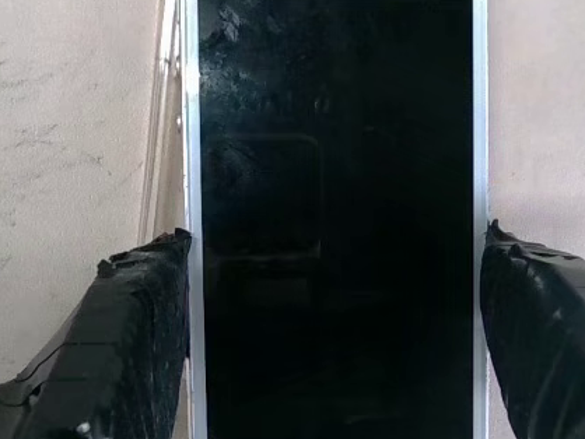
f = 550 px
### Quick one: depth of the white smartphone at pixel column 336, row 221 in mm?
96 millimetres

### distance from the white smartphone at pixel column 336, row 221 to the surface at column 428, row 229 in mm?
16 millimetres

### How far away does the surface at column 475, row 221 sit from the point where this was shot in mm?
98 millimetres

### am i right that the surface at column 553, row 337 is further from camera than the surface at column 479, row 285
No

